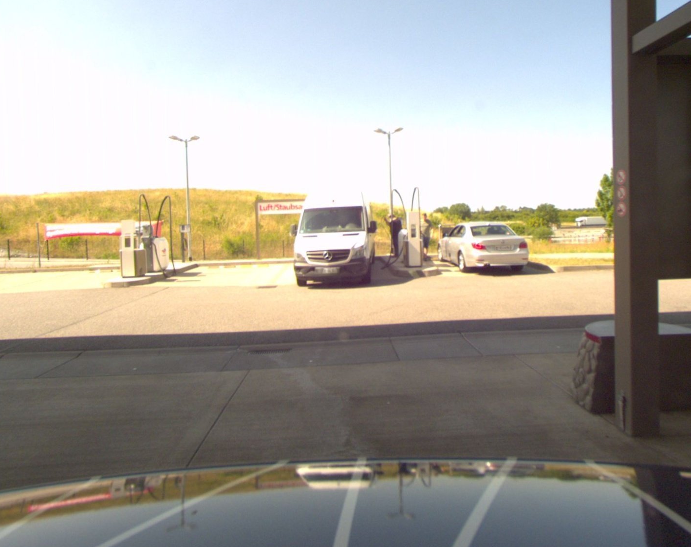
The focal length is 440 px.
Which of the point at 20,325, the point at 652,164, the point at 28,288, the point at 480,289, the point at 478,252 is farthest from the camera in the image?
the point at 28,288

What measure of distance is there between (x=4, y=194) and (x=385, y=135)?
5374 cm

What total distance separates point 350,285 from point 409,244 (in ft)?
7.25

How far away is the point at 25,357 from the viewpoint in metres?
6.39

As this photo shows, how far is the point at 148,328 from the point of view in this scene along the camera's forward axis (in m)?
7.98

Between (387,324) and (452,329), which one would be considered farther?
(387,324)

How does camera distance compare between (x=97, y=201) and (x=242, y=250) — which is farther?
(x=97, y=201)

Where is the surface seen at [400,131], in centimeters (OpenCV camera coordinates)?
(220, -566, 1724)

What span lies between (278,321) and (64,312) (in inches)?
197

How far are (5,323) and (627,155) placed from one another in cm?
1051

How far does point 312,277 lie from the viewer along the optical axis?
10894 mm

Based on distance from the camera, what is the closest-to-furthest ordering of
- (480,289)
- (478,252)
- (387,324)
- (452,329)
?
1. (452,329)
2. (387,324)
3. (480,289)
4. (478,252)

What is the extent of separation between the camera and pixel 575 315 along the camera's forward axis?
7.48 meters

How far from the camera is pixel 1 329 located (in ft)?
27.2

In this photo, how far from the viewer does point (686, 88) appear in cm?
286

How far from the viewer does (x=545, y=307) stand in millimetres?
8358

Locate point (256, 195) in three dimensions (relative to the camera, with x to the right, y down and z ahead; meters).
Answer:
(-12.67, -11.15, 63.32)

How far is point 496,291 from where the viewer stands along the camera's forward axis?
10.5 meters

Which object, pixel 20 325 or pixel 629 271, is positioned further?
pixel 20 325

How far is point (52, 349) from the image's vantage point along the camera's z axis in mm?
6732

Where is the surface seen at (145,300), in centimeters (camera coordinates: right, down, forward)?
(-484, 62, 1107)

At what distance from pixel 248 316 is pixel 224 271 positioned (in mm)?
7669

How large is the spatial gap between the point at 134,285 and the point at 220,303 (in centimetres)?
358
